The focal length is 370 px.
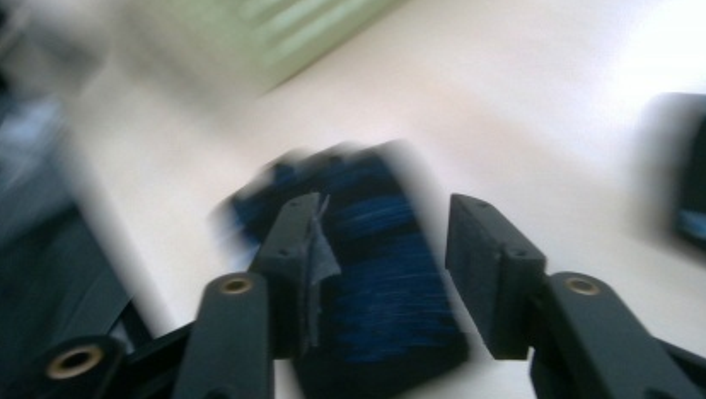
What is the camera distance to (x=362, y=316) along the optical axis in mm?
140

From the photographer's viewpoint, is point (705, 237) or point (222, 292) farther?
point (705, 237)

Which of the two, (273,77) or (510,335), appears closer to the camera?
(510,335)

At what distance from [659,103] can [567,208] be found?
0.08 meters

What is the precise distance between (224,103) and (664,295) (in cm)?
23.1

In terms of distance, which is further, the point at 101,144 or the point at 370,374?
the point at 101,144

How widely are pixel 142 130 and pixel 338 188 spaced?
12.7 centimetres

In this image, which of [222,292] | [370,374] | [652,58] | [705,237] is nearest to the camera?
[222,292]

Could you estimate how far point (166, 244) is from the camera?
17.5cm

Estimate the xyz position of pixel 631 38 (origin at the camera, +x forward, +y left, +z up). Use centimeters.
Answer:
(21.2, -16.0, 9.3)

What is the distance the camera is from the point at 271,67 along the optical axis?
0.729 ft

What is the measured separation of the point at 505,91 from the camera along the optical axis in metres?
0.20

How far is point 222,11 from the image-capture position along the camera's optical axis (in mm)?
223

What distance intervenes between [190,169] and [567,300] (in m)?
0.18

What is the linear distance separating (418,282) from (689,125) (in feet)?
0.52

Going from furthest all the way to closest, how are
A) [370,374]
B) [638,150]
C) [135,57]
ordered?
1. [135,57]
2. [638,150]
3. [370,374]

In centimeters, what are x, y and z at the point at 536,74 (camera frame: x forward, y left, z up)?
(20.6, -10.2, 7.0)

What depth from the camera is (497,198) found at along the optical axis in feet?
0.56

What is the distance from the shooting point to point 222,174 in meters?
0.19

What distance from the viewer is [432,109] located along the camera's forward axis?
0.20 metres

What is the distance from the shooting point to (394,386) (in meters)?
0.12

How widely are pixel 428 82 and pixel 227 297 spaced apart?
180 millimetres

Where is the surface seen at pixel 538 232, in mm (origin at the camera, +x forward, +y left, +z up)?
(160, -80, -14)
